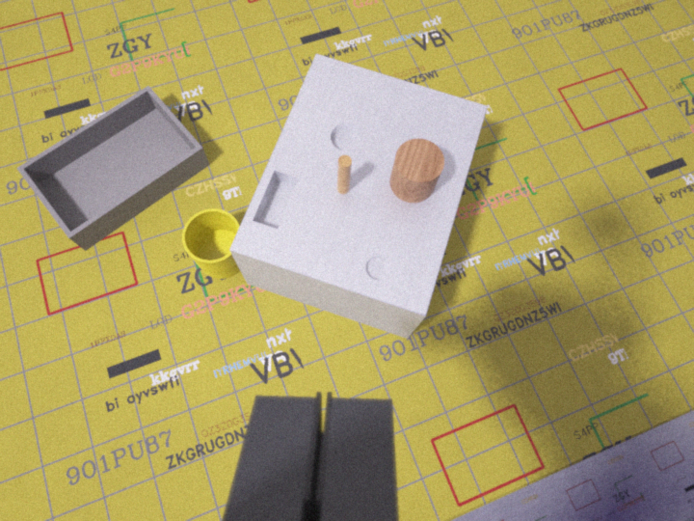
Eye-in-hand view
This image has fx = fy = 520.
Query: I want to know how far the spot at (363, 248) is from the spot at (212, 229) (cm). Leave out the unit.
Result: 12.1
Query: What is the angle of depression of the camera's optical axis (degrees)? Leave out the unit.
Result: 71
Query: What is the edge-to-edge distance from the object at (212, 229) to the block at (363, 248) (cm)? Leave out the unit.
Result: 0.6
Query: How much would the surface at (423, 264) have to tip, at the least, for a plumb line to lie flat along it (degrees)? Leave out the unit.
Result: 90
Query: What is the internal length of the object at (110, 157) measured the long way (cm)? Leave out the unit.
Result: 10.0
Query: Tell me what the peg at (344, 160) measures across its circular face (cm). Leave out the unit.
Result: 0.7
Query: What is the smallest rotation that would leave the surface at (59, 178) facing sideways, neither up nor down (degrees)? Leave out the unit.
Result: 90
